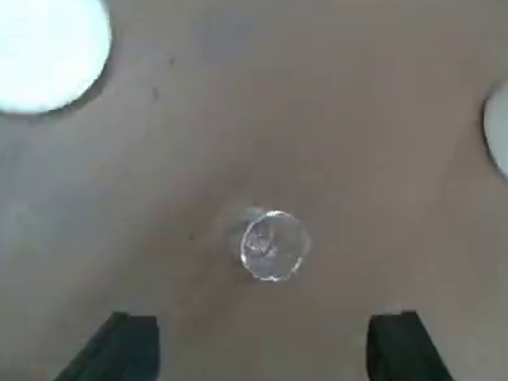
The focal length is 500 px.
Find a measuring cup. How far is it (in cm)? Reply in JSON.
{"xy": [272, 244], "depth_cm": 49.5}
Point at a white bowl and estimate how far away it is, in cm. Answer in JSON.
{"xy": [19, 27], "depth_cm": 39.9}
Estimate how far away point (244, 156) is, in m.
0.481
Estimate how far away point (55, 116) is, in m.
0.417
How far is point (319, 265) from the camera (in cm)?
51.4
